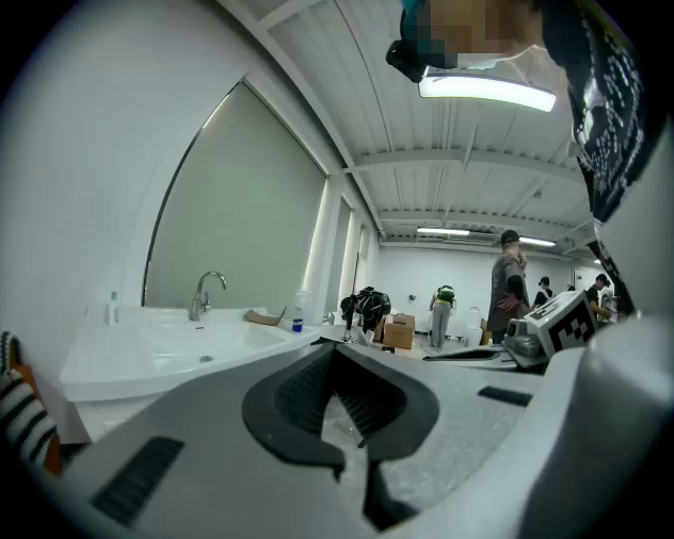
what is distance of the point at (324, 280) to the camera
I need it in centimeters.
about 198.8 centimeters
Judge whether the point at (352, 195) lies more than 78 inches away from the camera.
yes
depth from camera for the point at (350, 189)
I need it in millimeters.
about 2449 millimeters
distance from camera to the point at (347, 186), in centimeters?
about 236.0 centimeters
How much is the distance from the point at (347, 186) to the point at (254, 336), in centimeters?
about 236.8 centimeters
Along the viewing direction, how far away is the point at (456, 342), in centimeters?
about 334.0 centimeters
